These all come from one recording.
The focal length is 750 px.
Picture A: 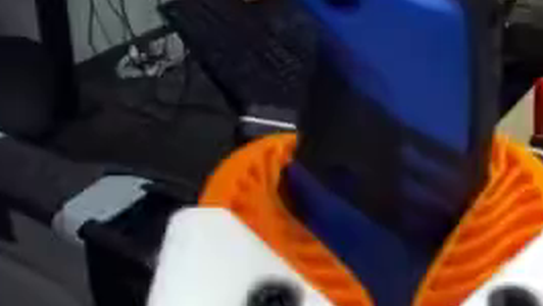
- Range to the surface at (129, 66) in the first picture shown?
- 2.99 m.
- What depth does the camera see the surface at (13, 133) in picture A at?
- 1.79 m.
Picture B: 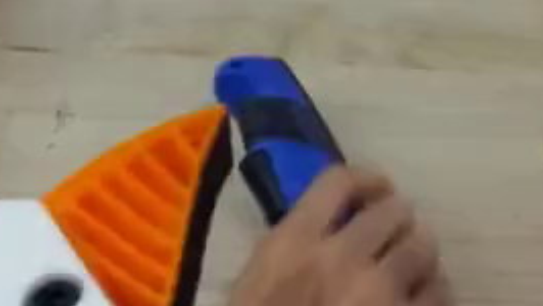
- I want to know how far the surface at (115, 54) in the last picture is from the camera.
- 0.45 m.
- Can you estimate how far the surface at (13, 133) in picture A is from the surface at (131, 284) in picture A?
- 1.49 m.
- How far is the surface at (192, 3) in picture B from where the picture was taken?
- 0.44 m.
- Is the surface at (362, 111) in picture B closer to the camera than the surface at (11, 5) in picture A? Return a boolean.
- True
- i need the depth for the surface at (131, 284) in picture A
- 0.40 m.
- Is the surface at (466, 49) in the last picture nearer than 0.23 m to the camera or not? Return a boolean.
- False
